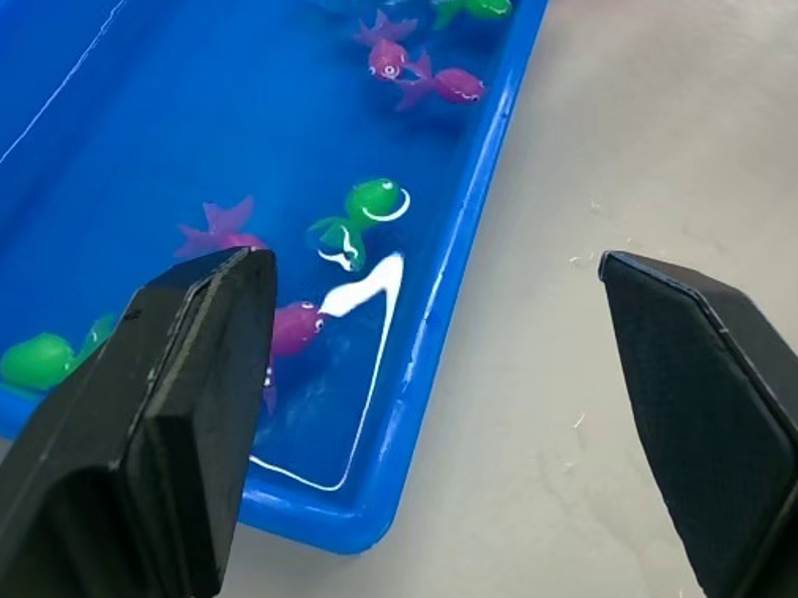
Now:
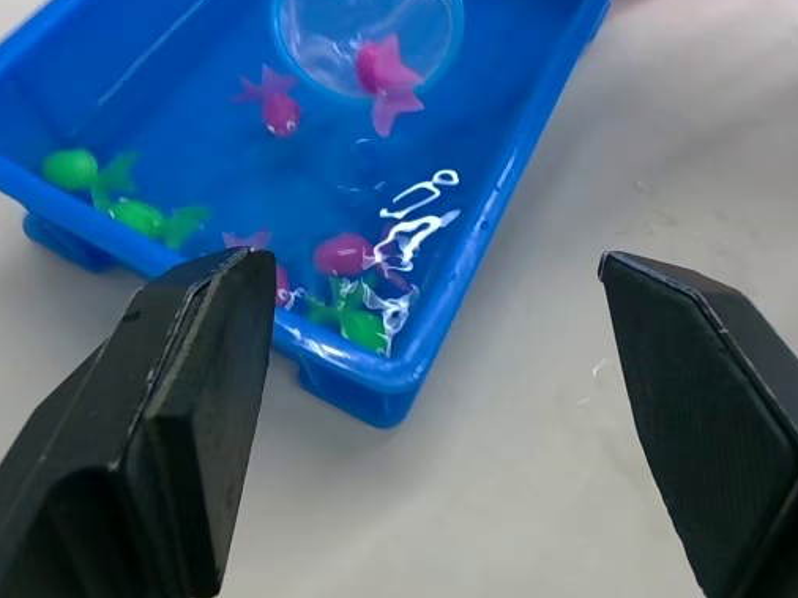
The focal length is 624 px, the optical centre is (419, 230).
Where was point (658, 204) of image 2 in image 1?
[617, 225]
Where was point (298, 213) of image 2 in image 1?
hidden
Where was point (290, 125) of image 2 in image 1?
moved
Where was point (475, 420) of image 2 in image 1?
[454, 509]
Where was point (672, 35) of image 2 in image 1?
[608, 34]
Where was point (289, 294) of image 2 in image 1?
hidden
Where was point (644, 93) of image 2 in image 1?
[587, 103]
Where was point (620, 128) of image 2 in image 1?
[567, 145]
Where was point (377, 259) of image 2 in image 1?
moved
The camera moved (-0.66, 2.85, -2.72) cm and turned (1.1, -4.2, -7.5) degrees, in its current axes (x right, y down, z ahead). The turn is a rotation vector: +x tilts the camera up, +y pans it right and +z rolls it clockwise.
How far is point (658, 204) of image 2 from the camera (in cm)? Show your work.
Same point in image 1: (617, 225)
Lens distortion: small
Without the rotation = (617, 225) rotated by (-1.1, 4.2, 7.5) degrees = (667, 267)
Shift in y = 267 - 204 = 63 px
Pixels from centre = 267 - 230 = 37 px
Depth = (focal length * move down - pixels from centre * move ahead) / shift = (624 * 2.85 - 37 * (-2.72)) / 63 = (1778.4 - (-100.64)) / 63 = 1879.04 / 63 = 29.8 cm
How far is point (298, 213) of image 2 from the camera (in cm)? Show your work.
Same point in image 1: hidden, so can't triangulate
Depth by eye ≈ 25.4 cm
